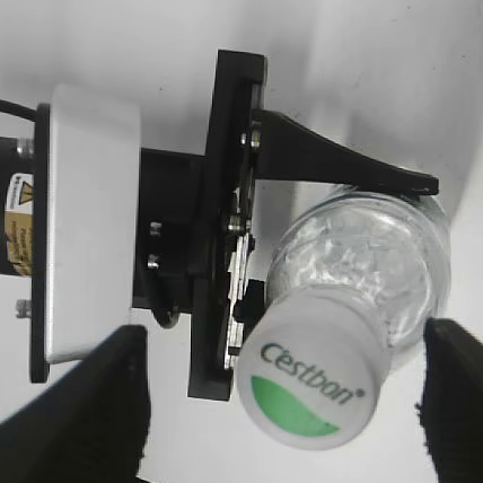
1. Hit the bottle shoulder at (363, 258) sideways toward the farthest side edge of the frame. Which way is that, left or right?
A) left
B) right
A) left
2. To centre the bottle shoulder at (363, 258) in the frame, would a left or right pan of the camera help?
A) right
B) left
A) right
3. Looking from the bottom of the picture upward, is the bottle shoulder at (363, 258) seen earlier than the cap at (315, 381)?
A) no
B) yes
A) no
